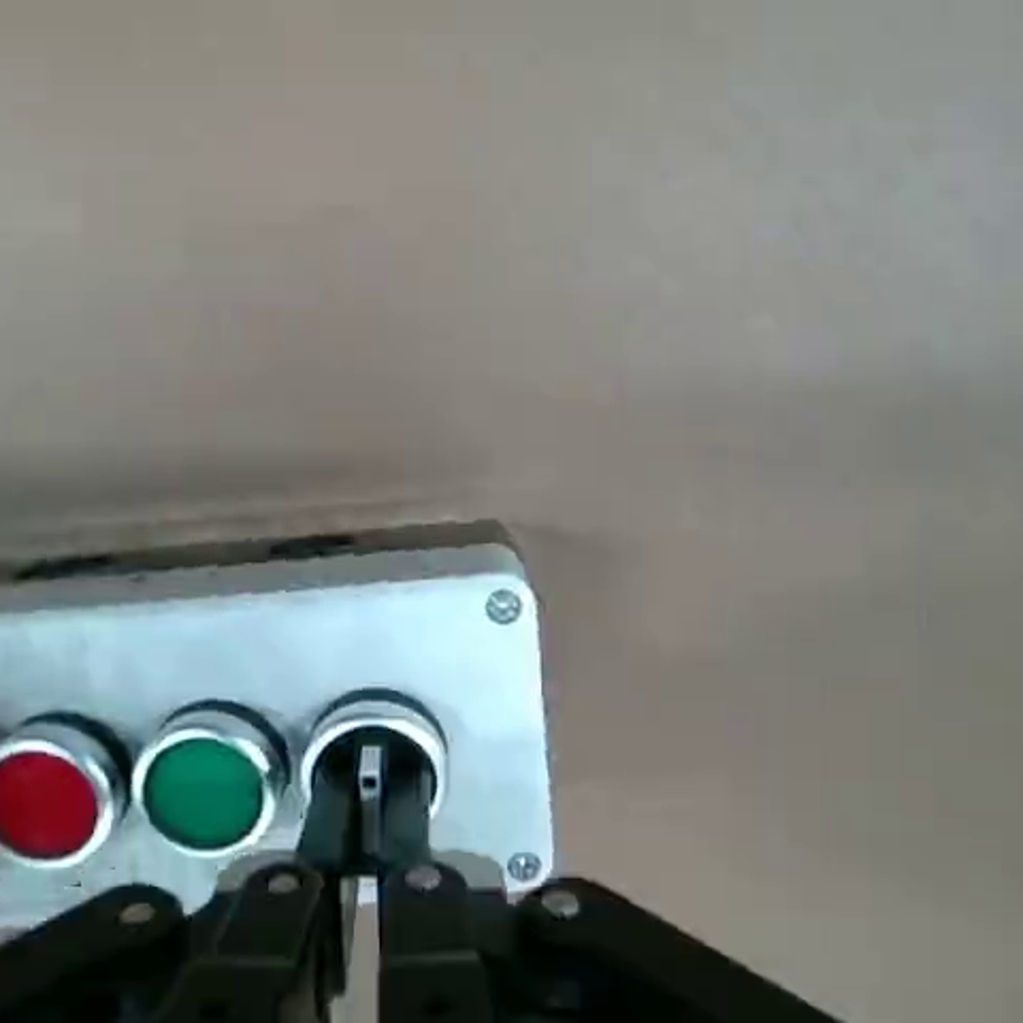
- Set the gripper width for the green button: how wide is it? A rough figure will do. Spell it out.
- twenty-three millimetres
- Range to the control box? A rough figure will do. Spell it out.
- one hundred fifty-eight millimetres
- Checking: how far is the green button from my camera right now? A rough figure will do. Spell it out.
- one hundred fifty-nine millimetres
